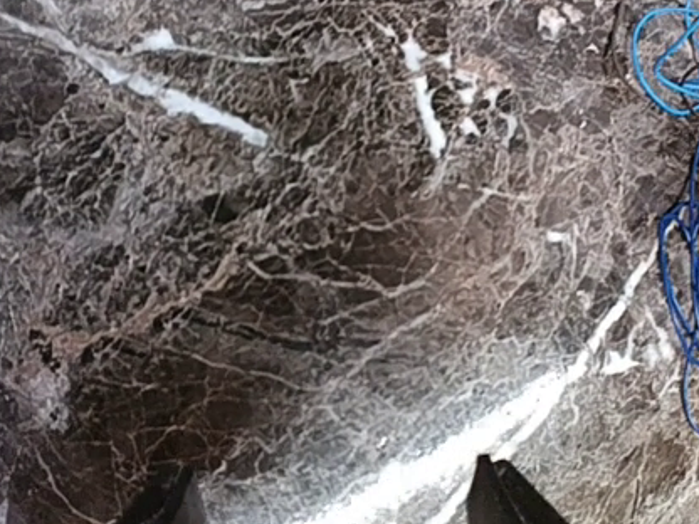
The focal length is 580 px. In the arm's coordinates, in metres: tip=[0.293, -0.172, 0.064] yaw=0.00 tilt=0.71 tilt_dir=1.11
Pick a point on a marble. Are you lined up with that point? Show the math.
Marble: pixel (231, 153)
Where the gripper would land, going straight down: (264, 433)
Gap right in the image ≈ -0.009 m
Gap up in the image ≈ 0.075 m
Image right, in the arm's axes = (cos(yaw), sin(yaw)) = (cos(0.00), sin(0.00)) = (1.000, 0.000)
Image up, in the arm's axes = (-sin(yaw), cos(yaw)) = (0.000, 1.000)
Move = gap right × image right + gap up × image up = -0.009 × (1.000, 0.000) + 0.075 × (0.000, 1.000) = (-0.009, 0.075) m
Target = tip + move = (0.293, -0.172) + (-0.009, 0.075) = (0.284, -0.097) m
Length of the move = √((-0.009)² + 0.075²) = 0.076 m
Lined up (within 0.02 m)? 0.076 ≥ 0.02, so no
